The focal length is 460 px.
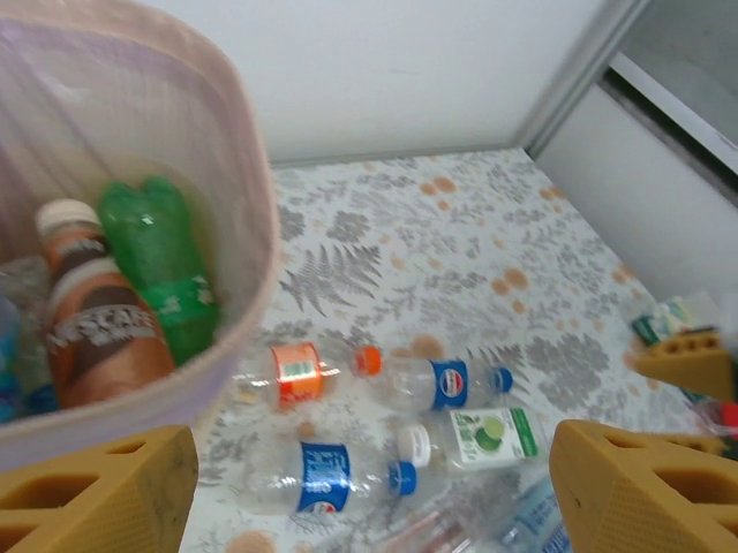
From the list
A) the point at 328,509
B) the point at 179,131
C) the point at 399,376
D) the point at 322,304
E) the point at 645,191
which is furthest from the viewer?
the point at 645,191

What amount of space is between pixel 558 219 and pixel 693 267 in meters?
0.262

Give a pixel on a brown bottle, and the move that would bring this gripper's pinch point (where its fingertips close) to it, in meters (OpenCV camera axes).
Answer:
(98,326), offset (-0.138, -0.009, 0.138)

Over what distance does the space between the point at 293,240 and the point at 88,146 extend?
0.300m

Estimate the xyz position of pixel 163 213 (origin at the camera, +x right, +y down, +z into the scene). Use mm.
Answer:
(-138, -43, 311)

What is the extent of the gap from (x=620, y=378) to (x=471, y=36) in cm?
55.6

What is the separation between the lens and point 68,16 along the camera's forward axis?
0.253m

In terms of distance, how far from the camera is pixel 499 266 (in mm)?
687

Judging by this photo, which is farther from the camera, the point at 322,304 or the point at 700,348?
the point at 322,304

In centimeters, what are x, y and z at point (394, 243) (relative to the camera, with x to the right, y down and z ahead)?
(4.4, -4.7, 64.4)

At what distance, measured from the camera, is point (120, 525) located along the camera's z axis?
0.068 metres

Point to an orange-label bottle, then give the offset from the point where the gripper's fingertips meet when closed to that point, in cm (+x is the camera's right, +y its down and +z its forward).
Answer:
(301, 371), offset (-6.0, 5.3, 32.8)

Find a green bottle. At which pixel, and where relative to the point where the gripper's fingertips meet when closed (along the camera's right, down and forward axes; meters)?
[156, 263], offset (-0.142, -0.044, 0.211)

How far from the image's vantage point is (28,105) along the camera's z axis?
0.280m

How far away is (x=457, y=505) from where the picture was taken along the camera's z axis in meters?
0.450

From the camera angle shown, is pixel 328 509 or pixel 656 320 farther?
pixel 656 320

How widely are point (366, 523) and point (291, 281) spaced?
0.899 feet

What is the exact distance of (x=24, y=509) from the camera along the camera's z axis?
0.203ft

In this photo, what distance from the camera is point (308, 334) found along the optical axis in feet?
1.685

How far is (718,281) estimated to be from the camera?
2.581 ft
